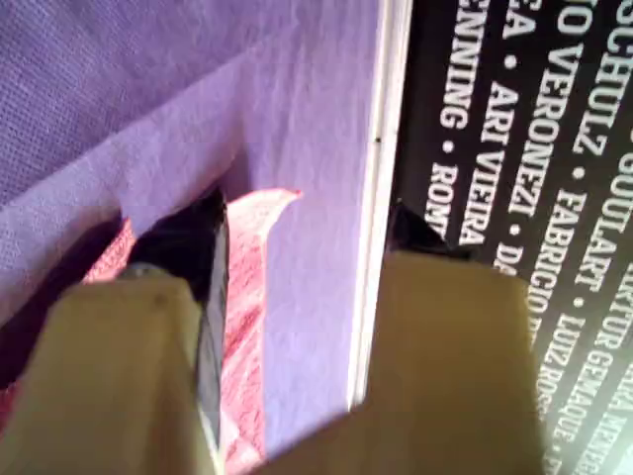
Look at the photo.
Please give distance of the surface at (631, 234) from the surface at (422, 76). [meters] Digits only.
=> 0.263
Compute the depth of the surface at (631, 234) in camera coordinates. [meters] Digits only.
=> 0.519
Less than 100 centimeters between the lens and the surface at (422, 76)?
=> yes
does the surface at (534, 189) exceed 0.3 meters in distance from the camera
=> yes
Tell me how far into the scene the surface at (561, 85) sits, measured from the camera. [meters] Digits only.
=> 0.467
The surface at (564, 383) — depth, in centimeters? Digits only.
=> 66.4
